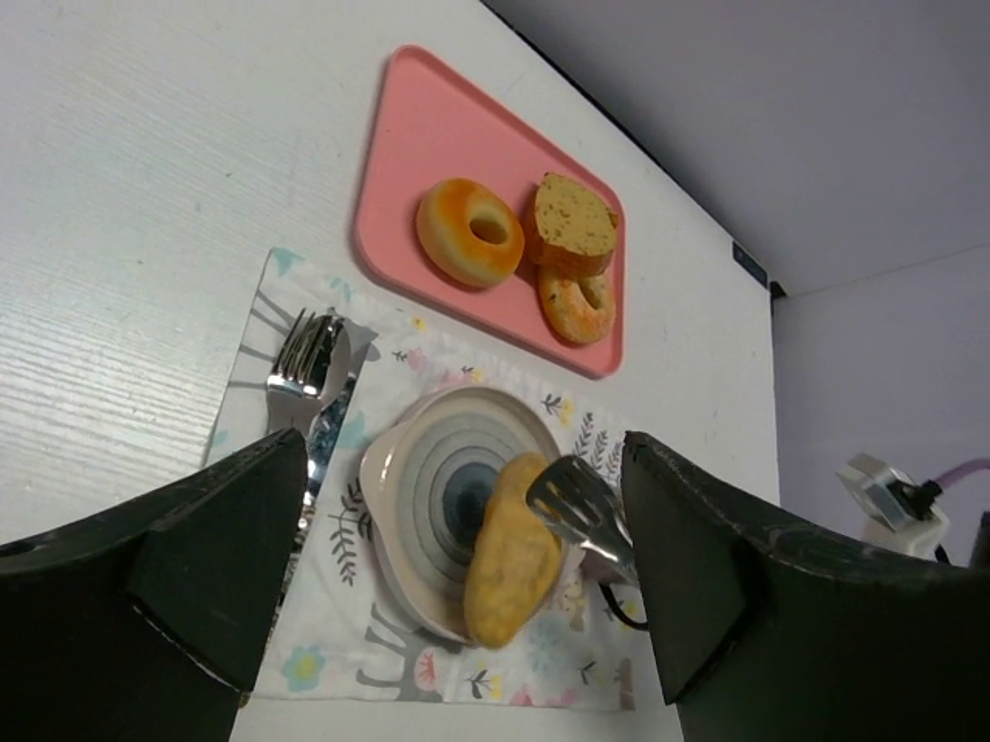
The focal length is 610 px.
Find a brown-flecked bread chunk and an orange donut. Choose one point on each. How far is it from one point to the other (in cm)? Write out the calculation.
Brown-flecked bread chunk: at (568, 224), depth: about 54.0 cm
Orange donut: at (469, 232), depth: about 46.9 cm
Offset in the image plane: about 9.0 cm
Depth offset = 54.0 - 46.9 = 7.1 cm
Total distance = sqrt(offset in the image plane^2 + depth offset^2) = sqrt(9.0^2 + 7.1^2) = 11.5 cm
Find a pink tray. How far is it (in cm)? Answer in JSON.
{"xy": [441, 130], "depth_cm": 52.4}
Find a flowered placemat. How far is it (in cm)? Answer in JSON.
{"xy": [345, 642], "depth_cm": 37.6}
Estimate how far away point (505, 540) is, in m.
0.41
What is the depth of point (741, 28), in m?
0.61
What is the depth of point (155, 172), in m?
0.36
